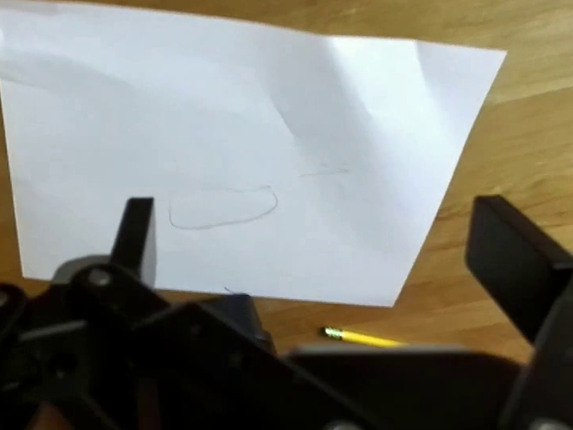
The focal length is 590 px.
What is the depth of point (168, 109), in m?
0.34
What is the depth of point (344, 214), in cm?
38.9
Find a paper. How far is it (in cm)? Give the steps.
Pixel: (286, 132)
Edges: (6, 136), (452, 172)
Span in the image = sqrt((452 - 6)**2 + (172 - 136)**2) = 447 px
Physical span ~ 27.7 cm
Distance = focal length * physical span / span in the image = 590 * 27.7 / 447 = 36.6 cm
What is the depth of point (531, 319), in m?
0.13
